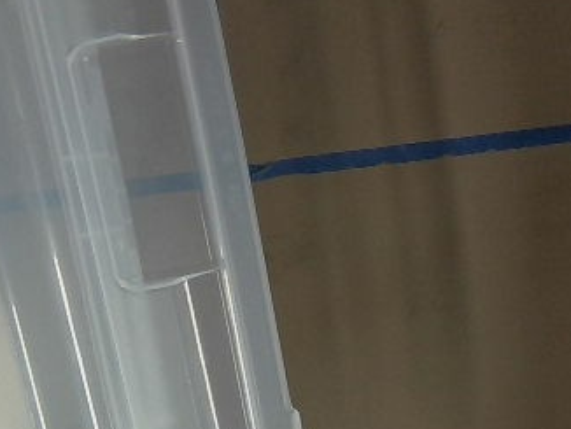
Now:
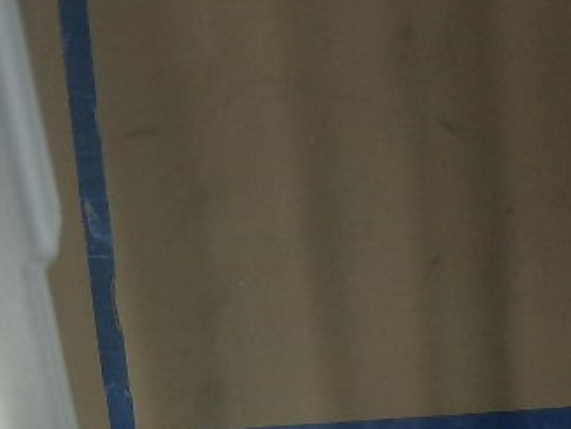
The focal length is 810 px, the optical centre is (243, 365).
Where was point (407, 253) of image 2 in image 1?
[420, 20]
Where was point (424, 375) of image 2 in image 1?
[437, 109]
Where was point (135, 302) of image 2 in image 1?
[238, 64]
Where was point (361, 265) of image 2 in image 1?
[389, 31]
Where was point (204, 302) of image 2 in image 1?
[284, 62]
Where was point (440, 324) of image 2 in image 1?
[445, 71]
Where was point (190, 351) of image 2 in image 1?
[275, 98]
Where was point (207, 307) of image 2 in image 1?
[286, 66]
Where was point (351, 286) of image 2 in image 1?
[383, 46]
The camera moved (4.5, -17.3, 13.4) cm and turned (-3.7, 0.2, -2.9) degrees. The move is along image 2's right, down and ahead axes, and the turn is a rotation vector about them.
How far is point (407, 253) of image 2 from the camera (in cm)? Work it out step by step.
Match in image 1: (420, 20)
Lens distortion: small
With the camera's turn undone = (420, 20) rotated by (3.7, -0.2, 2.9) degrees = (441, -34)
Shift in y = -34 - 253 = -287 px
Pixels from centre = -34 - 365 = -399 px
Depth = (focal length * move down - pixels from centre * move ahead) / shift = (810 * (-17.3) - (-399) * 13.4) / (-287) = (-14013 - (-5346.6)) / (-287) = -8666.4 / (-287) = 30.2 cm
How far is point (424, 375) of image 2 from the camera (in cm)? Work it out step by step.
Match in image 1: (437, 109)
Lens distortion: small
With the camera's turn undone = (437, 109) rotated by (3.7, -0.2, 2.9) degrees = (453, 61)
Shift in y = 61 - 375 = -314 px
Pixels from centre = 61 - 365 = -304 px
Depth = (focal length * move down - pixels from centre * move ahead) / shift = (810 * (-17.3) - (-304) * 13.4) / (-314) = (-14013 - (-4073.6)) / (-314) = -9939.4 / (-314) = 31.7 cm
